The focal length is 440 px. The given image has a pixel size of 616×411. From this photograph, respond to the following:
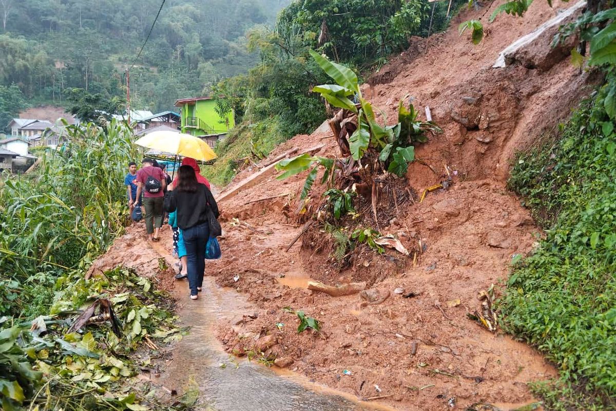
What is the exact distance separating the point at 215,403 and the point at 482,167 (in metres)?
4.94

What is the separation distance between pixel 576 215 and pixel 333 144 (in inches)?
256

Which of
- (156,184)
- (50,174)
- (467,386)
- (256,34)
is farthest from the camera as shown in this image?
(256,34)

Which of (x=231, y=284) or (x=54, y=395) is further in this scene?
(x=231, y=284)

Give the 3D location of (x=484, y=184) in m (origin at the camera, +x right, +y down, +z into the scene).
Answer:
(2.49, -0.30, 6.21)

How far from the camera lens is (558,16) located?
25.8ft

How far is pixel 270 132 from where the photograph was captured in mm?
18656

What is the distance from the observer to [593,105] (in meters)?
5.15

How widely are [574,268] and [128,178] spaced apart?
7352 mm

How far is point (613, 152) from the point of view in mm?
4559

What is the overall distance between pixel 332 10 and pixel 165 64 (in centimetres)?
6268

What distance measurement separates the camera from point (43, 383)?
2.83 m

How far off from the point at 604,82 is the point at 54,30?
277ft

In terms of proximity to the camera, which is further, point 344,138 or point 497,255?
point 344,138

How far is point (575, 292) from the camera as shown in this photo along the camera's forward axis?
386cm

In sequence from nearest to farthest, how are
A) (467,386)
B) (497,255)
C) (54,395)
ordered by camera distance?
(54,395), (467,386), (497,255)

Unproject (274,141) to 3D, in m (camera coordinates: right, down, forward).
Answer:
(-1.29, -2.49, 17.22)

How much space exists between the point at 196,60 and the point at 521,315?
245 feet

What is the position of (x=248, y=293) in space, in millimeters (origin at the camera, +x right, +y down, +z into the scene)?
(-768, 1140, 5719)

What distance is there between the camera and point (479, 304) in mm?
4512

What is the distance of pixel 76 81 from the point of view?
57.8m

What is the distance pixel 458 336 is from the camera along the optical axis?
4.15 meters

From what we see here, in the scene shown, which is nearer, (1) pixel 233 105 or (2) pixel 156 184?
(2) pixel 156 184
